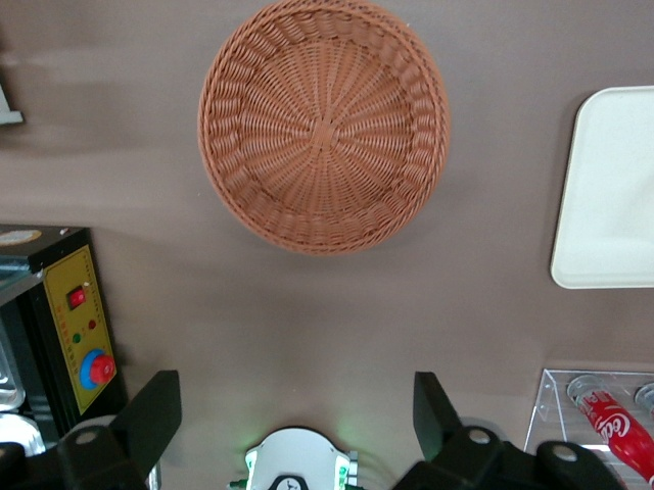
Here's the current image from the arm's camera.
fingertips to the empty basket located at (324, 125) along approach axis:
0.364 metres
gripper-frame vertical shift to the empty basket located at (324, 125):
0.152 metres up
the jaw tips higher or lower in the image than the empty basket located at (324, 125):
lower
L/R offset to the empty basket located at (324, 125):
0.008 metres to the right
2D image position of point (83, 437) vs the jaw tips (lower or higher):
lower
